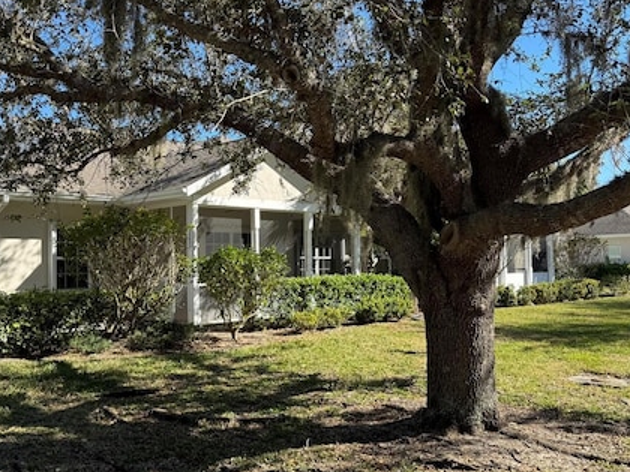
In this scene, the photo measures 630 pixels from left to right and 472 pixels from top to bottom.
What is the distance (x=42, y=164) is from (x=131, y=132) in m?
1.19

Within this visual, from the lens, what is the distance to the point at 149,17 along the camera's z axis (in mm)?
5801

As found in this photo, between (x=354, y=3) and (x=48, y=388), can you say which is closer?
(x=354, y=3)

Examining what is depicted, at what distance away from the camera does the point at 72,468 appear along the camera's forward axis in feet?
17.4

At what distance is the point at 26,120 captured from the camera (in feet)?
26.2

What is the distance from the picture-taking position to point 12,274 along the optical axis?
13.9 meters

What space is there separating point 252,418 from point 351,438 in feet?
4.40

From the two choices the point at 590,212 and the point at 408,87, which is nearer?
the point at 590,212

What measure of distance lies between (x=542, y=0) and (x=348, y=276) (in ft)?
33.6

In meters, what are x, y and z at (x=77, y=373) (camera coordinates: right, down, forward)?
(-3.57, 2.07, 9.14)

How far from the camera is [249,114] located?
261 inches

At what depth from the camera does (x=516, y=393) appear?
8.06 m

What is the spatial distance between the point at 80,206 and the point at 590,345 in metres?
11.3

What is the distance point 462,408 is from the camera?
19.7 feet

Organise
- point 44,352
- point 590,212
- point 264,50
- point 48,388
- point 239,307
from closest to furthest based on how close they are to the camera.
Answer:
point 590,212 < point 264,50 < point 48,388 < point 44,352 < point 239,307

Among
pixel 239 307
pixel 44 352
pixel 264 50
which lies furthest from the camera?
pixel 239 307

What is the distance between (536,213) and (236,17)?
358cm

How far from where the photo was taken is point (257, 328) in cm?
1388

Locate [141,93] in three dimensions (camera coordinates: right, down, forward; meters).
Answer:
(-1.70, -1.40, 6.05)

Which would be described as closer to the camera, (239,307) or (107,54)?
(107,54)

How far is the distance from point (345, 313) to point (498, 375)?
6.16 metres

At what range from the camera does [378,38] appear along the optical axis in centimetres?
671

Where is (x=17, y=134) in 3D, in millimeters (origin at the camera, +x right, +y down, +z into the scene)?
(-3878, -1333, 7884)
